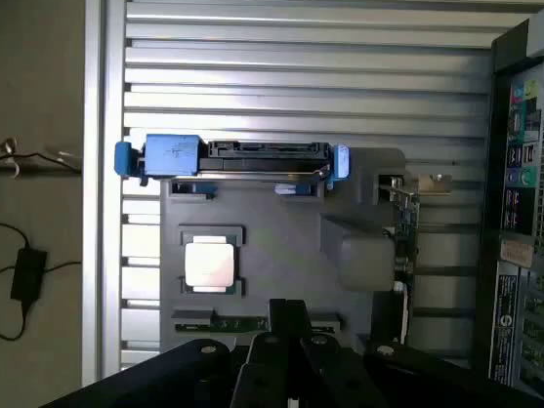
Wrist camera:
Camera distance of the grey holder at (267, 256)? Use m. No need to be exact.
Approx. 0.34 m
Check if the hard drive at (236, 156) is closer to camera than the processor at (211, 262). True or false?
True
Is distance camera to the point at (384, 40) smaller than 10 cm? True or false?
False
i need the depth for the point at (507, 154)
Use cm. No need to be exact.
Approx. 33 cm
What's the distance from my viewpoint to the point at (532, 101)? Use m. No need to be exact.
Approx. 0.30 m
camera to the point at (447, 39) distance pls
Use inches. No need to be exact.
Approx. 14 in
